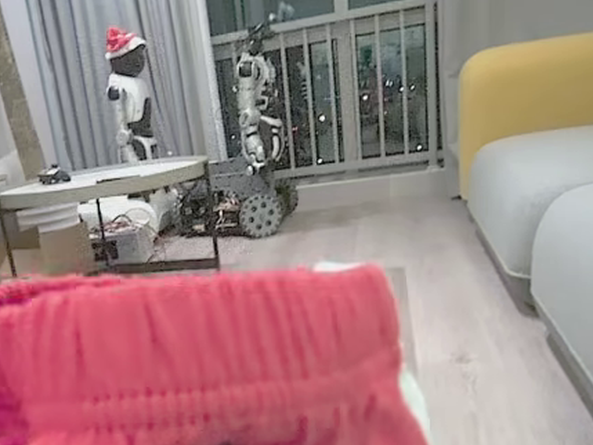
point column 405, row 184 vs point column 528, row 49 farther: Point column 405, row 184
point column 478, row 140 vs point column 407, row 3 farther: Point column 407, row 3
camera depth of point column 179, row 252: 320 centimeters
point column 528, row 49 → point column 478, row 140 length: 36 centimeters
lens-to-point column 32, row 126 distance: 293 centimeters
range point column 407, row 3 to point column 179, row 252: 177 centimeters
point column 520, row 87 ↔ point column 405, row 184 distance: 111 centimeters
